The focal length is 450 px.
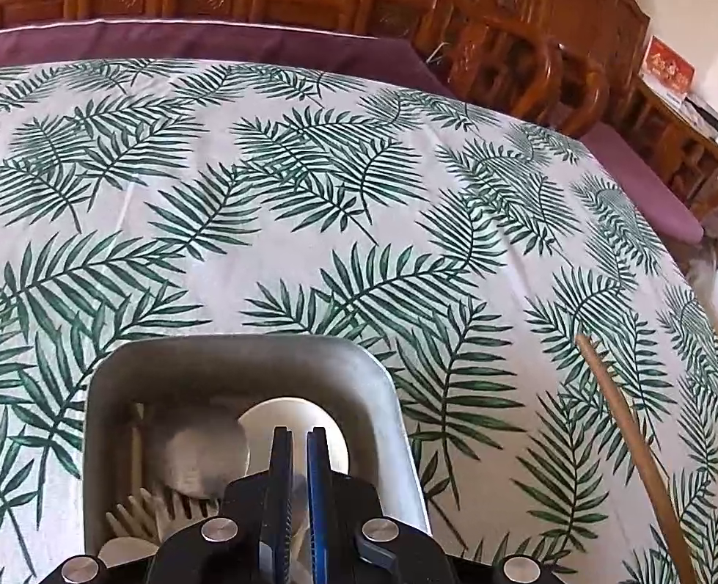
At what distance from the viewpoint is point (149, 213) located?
0.279m

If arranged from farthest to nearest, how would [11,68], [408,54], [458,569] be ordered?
[408,54] > [11,68] > [458,569]

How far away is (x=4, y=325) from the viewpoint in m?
0.191

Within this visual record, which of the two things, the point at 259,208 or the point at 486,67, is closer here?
the point at 259,208

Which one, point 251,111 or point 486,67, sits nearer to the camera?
point 251,111

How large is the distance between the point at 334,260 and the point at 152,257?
117 millimetres

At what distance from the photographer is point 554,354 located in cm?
31.0

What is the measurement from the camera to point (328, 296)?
0.277 metres

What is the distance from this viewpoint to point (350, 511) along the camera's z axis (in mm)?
91

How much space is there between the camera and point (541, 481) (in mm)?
236

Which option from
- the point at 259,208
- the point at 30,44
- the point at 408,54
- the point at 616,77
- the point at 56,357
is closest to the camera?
the point at 56,357

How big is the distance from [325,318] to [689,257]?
1249 mm

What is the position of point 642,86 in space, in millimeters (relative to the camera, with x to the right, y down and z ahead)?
(1004, -725, 1230)

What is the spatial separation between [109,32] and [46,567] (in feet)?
3.280

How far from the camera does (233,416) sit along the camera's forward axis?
186 millimetres

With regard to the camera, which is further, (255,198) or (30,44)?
(30,44)

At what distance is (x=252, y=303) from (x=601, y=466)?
25.1 centimetres

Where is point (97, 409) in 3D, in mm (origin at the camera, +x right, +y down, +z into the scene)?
(-97, 43, 143)

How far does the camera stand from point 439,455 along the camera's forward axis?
0.750 feet

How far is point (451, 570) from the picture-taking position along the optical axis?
0.222ft

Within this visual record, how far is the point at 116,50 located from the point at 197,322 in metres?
0.761

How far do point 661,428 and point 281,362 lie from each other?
1.040 feet

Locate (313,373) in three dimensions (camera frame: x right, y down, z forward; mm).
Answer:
(-20, 36, 195)
